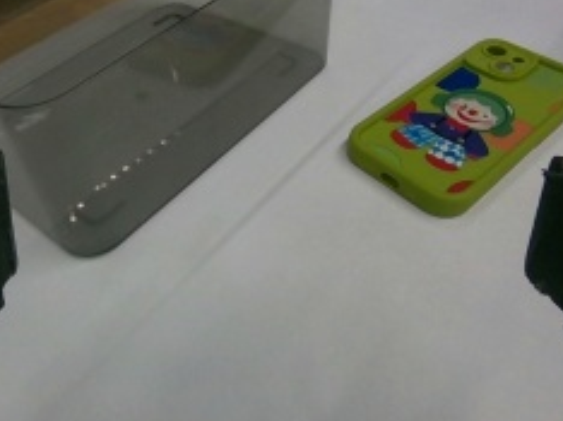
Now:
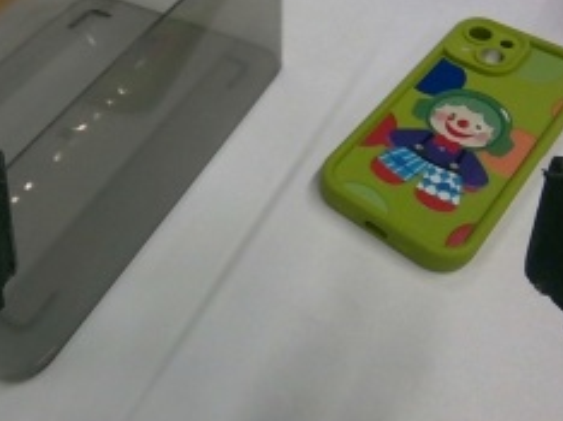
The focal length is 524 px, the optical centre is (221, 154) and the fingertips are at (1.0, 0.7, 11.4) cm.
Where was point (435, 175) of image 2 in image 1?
[444, 145]
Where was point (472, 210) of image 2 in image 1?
[472, 171]
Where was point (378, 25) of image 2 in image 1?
[411, 42]
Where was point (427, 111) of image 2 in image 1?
[443, 102]
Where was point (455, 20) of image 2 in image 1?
[476, 40]
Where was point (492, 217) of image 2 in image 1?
[488, 178]
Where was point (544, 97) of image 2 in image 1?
[545, 99]
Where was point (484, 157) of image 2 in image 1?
[488, 137]
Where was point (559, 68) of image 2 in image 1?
[561, 80]
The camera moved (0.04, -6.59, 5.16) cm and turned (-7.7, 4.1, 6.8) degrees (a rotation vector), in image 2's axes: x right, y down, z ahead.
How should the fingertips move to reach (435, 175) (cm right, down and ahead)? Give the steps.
In image 1: (444, 145)
Lens distortion: small
Corrected for the turn = (444, 145) rotated by (7.7, -4.1, -6.8) degrees = (397, 51)
Parallax in y = 51 - 175 = -124 px
Pixels from centre = 51 - 154 = -103 px
Depth = (focal length × move down - pixels from centre × move ahead) / parallax = (524 × (-6.59) - (-103) × 5.16) / (-124) = (-3453.16 - (-531.48)) / (-124) = -2921.68 / (-124) = 23.6 cm
Right of the camera = (x - centre x) × depth / focal length = (435 - 221) × 23.6 / 524 = 9.6 cm
Down from the camera = (y - centre y) × depth / focal length = (175 - 154) × 23.6 / 524 = 0.9 cm
From the fingertips = (right, down, depth) - fingertips = (9.6, 0.9, 23.6) - (1.0, 0.7, 11.4) = (8.6, 0.2, 12.2) cm
Between the fingers? no
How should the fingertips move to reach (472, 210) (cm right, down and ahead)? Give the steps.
In image 1: (472, 171)
Lens distortion: small
Corrected for the turn = (472, 171) rotated by (7.7, -4.1, -6.8) degrees = (425, 74)
Parallax in y = 74 - 210 = -136 px
Pixels from centre = 74 - 154 = -80 px
Depth = (focal length × move down - pixels from centre × move ahead) / parallax = (524 × (-6.59) - (-80) × 5.16) / (-136) = (-3453.16 - (-412.8)) / (-136) = -3040.36 / (-136) = 22.4 cm
Right of the camera = (x - centre x) × depth / focal length = (472 - 221) × 22.4 / 524 = 10.7 cm
Down from the camera = (y - centre y) × depth / focal length = (210 - 154) × 22.4 / 524 = 2.4 cm
From the fingertips = (right, down, depth) - fingertips = (10.7, 2.4, 22.4) - (1.0, 0.7, 11.4) = (9.7, 1.7, 11.0) cm
Between the fingers? no
